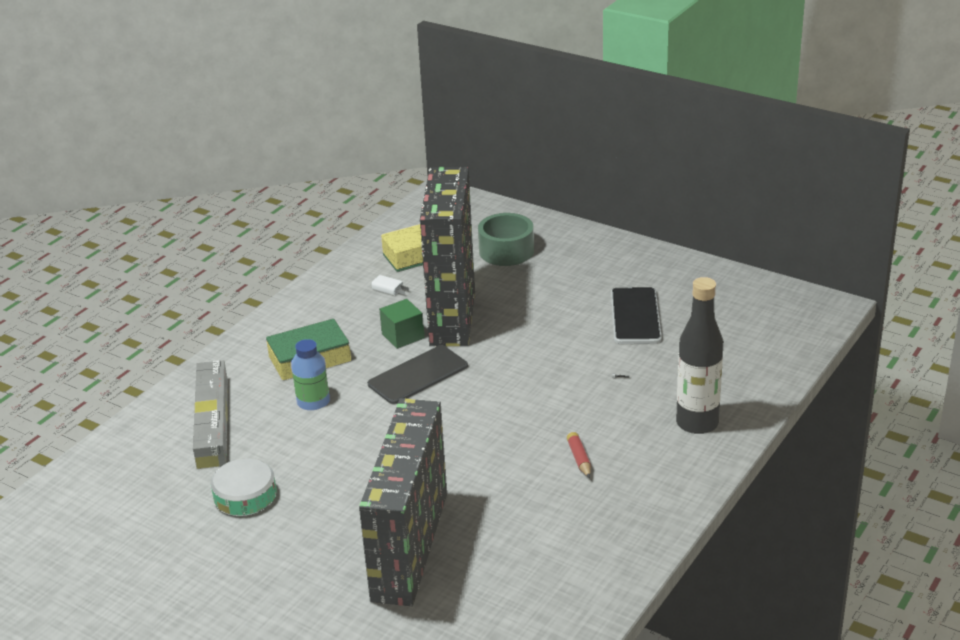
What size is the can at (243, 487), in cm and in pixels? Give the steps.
Physical size ≈ 8.4 cm
Endpoints: (211, 487), (275, 487)
Size in the image = 275 - 211 = 64 px
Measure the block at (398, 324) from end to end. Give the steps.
Physical size ≈ 6.9 cm
Endpoints: (381, 331), (422, 315)
Size in the image = √((422 - 381)² + (331 - 315)²) = 44 px
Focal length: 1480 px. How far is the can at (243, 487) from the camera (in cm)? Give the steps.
Distance = focal length · physical size / size in the image = 1480 · 8.4 / 64 = 194.2 cm
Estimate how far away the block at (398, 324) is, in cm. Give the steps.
Distance = focal length · physical size / size in the image = 1480 · 6.9 / 44 = 232.1 cm
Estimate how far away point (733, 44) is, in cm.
356.1
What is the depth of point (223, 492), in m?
1.953
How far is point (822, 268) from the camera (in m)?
2.346
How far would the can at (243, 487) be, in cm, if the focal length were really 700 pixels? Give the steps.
Distance = focal length · physical size / size in the image = 700 · 8.4 / 64 = 91.9 cm
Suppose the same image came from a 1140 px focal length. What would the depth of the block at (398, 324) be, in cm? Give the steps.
Distance = focal length · physical size / size in the image = 1140 · 6.9 / 44 = 178.8 cm
